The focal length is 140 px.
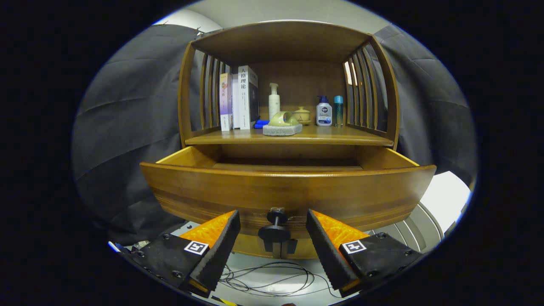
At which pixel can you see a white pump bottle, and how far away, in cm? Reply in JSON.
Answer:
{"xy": [273, 102], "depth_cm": 49.0}

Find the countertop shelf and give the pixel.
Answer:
(340,135)

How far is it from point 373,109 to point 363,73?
15.7 centimetres

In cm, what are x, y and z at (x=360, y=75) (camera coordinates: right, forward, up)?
(31.0, 33.9, 34.6)

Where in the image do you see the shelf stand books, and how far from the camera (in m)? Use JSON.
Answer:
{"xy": [238, 100], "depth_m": 0.432}

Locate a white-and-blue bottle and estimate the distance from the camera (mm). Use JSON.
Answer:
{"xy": [324, 111], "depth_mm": 488}

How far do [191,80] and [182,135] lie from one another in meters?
0.779

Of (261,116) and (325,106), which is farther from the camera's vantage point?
(261,116)

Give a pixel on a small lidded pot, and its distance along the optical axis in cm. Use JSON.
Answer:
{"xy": [302, 114], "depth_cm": 50.4}

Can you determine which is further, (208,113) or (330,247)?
(208,113)

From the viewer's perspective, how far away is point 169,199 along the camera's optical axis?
19.8 cm

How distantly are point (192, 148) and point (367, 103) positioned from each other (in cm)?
55.0

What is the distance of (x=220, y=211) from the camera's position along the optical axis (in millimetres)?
179

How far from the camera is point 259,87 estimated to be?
563mm

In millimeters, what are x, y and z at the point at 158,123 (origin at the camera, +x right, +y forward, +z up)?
(-738, 628, 255)

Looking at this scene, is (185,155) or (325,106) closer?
(185,155)

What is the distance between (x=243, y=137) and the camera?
31.8 cm

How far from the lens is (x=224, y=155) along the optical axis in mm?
502

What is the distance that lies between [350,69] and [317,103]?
25.1cm

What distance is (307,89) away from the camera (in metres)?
0.538

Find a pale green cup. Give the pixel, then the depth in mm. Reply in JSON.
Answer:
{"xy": [282, 119], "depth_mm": 300}

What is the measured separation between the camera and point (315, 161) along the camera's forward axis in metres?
0.460

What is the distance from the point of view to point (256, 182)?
0.492 feet
